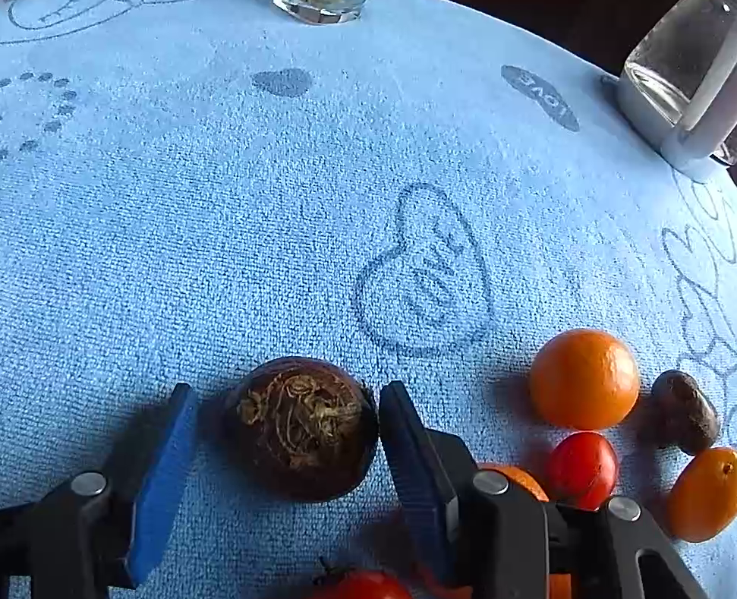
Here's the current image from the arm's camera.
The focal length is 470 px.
Find a dark brown round fruit. Give the pixel, then the depth in mm.
Answer:
x=302, y=430, 109 mm
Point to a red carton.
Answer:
I don't see any red carton in this image.
distance the spot at pixel x=136, y=465 and the spot at pixel x=283, y=127
Answer:
Somewhere around 163 mm.
Now find how far the spot at pixel x=357, y=597 is from the spot at pixel x=38, y=238.
Answer:
Around 146 mm.
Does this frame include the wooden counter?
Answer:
No.
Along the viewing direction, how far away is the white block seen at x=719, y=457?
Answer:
This image doesn't seem to have a white block in it.
